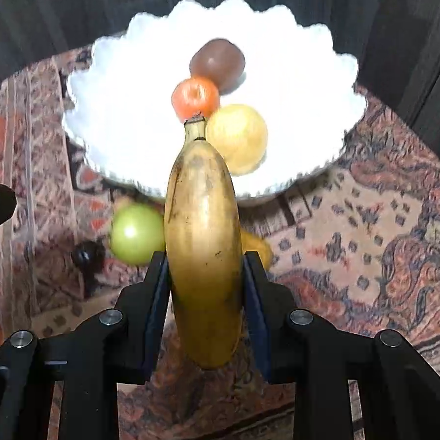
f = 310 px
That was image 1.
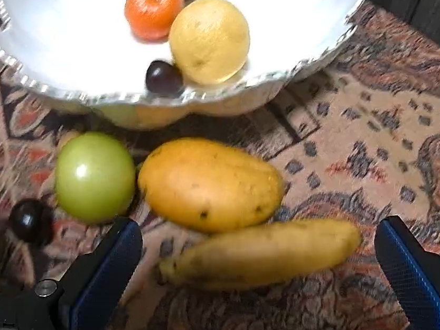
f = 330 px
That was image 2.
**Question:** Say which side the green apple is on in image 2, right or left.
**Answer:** left

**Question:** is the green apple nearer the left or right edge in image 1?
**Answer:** left

